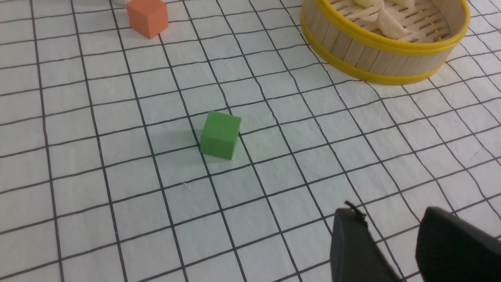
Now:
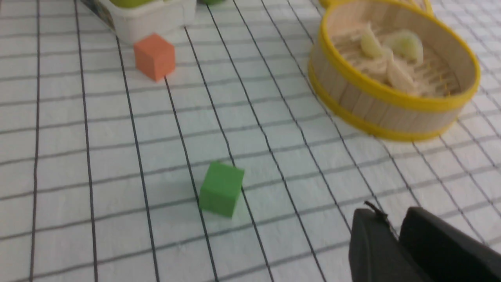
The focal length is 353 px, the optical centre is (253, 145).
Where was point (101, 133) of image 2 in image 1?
[102, 90]
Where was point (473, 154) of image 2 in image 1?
[459, 92]
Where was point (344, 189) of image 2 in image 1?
[336, 130]
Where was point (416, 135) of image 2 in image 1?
[405, 78]
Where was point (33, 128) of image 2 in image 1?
[36, 89]
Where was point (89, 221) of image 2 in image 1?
[100, 168]
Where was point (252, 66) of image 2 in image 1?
[245, 20]
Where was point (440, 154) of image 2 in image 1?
[428, 94]
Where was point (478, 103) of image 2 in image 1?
[467, 46]
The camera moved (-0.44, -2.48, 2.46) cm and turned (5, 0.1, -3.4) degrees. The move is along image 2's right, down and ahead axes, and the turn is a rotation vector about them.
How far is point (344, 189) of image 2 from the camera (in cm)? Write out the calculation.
In image 1: (336, 130)
Lens distortion: small
With the camera's turn undone = (336, 130) rotated by (-5, -0.1, 3.4) degrees = (335, 166)
Parallax in y = 166 - 189 = -23 px
Pixels from centre = 166 - 145 = 21 px
Depth = (focal length * move down - pixels from centre * move ahead) / parallax = (353 * (-2.48) - 21 * 2.46) / (-23) = (-875.44 - 51.66) / (-23) = -927.1 / (-23) = 40.3 cm
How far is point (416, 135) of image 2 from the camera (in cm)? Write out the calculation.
In image 1: (405, 78)
Lens distortion: small
With the camera's turn undone = (405, 78) rotated by (-5, -0.1, 3.4) degrees = (405, 118)
Parallax in y = 118 - 135 = -17 px
Pixels from centre = 118 - 145 = -27 px
Depth = (focal length * move down - pixels from centre * move ahead) / parallax = (353 * (-2.48) - (-27) * 2.46) / (-17) = (-875.44 - (-66.42)) / (-17) = -809.02 / (-17) = 47.6 cm
